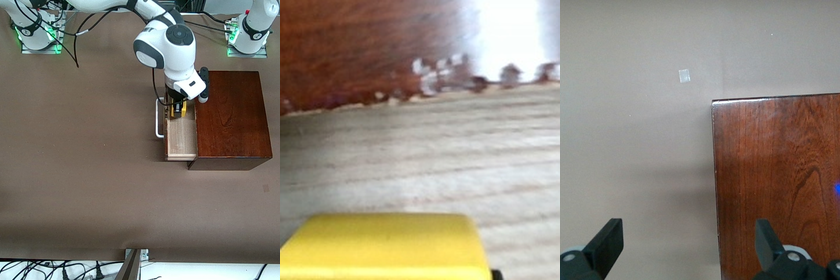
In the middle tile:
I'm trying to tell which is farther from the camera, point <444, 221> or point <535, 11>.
Point <444, 221> is the more distant one.

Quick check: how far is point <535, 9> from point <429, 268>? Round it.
Around 7 cm.

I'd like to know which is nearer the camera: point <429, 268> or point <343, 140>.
Point <429, 268> is in front.

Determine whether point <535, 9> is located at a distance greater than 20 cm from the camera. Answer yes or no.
no

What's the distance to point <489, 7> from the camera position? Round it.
Roughly 13 cm.

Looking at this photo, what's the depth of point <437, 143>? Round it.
It's 22 cm away.

